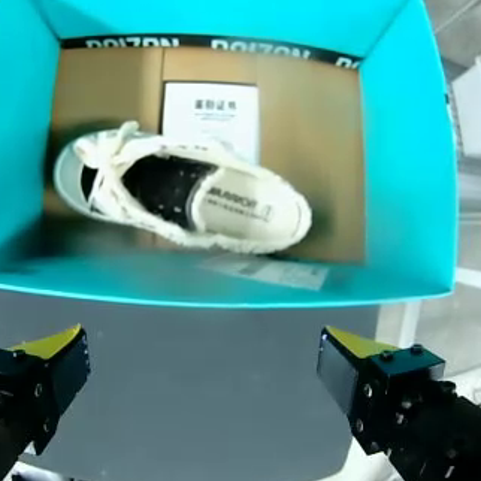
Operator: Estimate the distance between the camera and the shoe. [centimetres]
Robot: 26.0 cm.
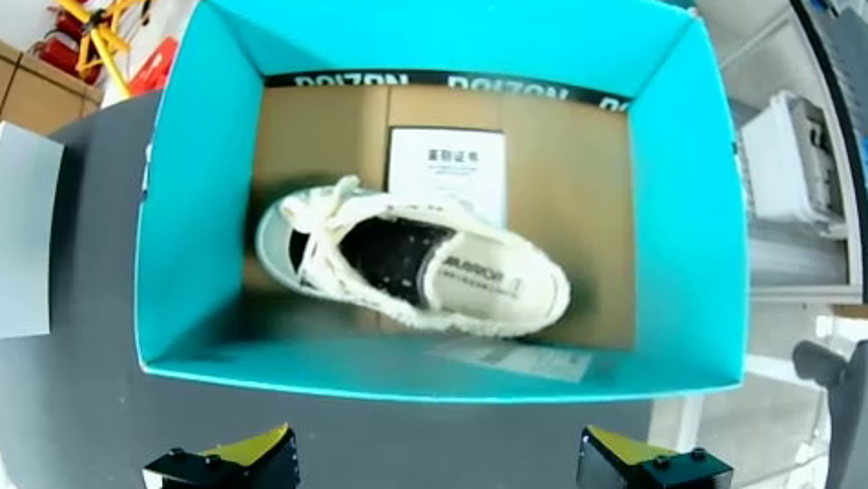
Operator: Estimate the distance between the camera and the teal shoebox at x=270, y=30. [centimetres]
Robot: 24.7 cm.
